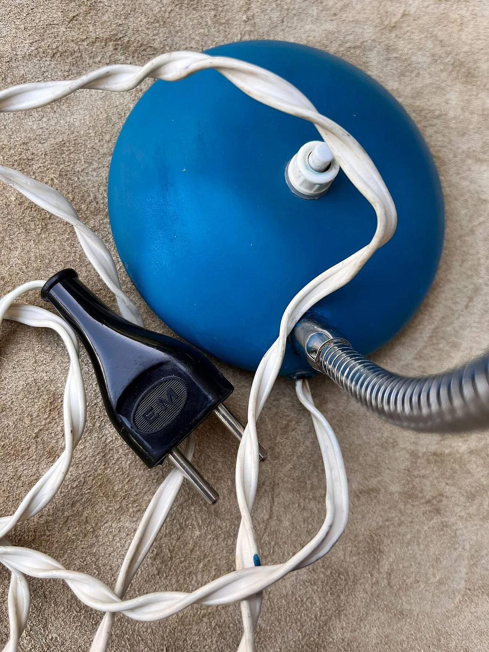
[INFO] estimated depth of the black electrical plug near <144, 379> (m): 0.192
[INFO] camera depth of the plug pin near <235, 426> (m): 0.201
[INFO] camera range gap pixel <29, 129> over the white toggle switch near <311, 170> (m): 0.051
[INFO] measured depth of the round blue disc base near <251, 215> (m): 0.190
[INFO] Euclidean distance the oval logo on plug near <159, 405> to pixel <29, 129> (m): 0.109
[INFO] camera depth of the oval logo on plug near <159, 405> (m): 0.188
[INFO] pixel <412, 80> distance to camera (m): 0.256
[INFO] pixel <4, 418> z distance from camera (m): 0.210
